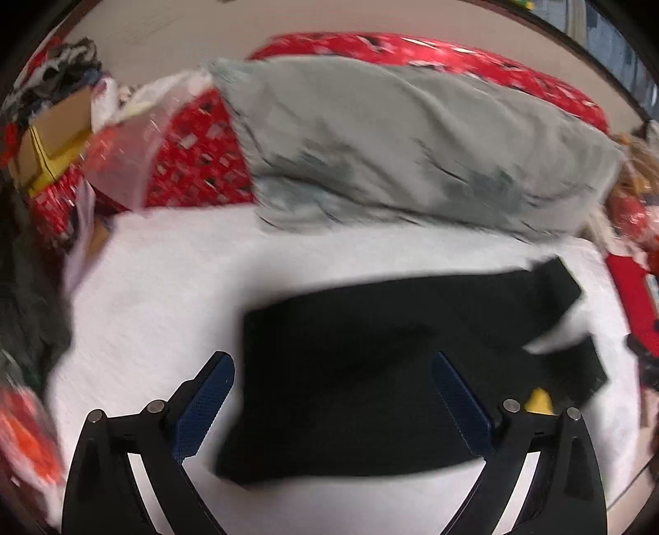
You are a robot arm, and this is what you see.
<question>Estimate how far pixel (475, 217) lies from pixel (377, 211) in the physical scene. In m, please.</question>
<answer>0.174 meters</answer>
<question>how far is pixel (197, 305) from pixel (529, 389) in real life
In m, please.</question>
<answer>0.447 meters</answer>
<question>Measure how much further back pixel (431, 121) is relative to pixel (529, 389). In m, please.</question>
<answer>0.088 meters</answer>
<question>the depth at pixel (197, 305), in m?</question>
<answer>0.333 meters</answer>
